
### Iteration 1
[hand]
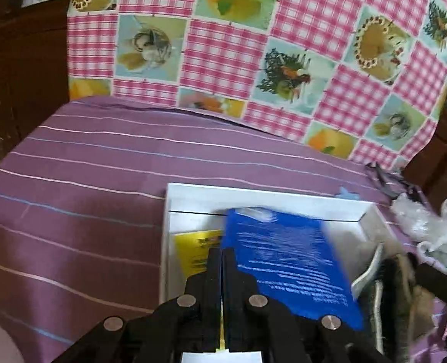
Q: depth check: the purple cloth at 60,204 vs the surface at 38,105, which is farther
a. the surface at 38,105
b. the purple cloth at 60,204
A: a
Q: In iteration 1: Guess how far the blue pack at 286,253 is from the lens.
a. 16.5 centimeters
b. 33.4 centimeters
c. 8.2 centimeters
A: a
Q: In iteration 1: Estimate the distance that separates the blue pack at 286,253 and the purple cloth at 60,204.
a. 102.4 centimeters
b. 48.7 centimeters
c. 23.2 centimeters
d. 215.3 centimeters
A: c

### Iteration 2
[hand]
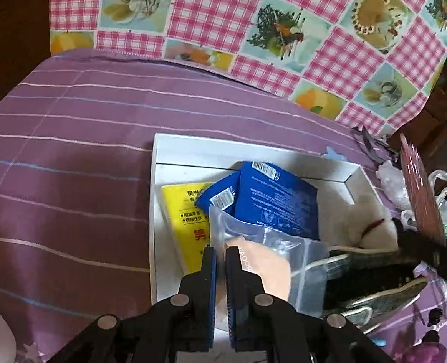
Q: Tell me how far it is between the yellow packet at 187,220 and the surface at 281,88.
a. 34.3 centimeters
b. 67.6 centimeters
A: a
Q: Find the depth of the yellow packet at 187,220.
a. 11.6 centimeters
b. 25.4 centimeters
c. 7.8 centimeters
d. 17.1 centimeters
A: d
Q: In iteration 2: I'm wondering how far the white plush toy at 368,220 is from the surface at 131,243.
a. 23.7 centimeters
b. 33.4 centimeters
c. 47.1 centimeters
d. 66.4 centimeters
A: a
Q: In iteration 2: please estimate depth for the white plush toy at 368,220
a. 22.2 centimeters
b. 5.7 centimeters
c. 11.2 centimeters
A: a
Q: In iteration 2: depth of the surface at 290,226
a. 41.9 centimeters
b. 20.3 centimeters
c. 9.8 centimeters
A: b
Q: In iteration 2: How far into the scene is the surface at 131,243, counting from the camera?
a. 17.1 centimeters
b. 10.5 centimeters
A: a
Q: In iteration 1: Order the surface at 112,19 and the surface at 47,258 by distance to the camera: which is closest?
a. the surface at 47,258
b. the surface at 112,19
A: a
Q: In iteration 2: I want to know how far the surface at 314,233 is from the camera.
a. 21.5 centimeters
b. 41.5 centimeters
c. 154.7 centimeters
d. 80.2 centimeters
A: a
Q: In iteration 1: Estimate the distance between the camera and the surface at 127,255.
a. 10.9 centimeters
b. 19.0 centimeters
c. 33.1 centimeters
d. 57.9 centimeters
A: b
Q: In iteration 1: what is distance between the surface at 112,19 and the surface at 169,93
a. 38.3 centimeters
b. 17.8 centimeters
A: b
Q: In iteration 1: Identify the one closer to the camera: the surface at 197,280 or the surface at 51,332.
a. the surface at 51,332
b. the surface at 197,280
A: b
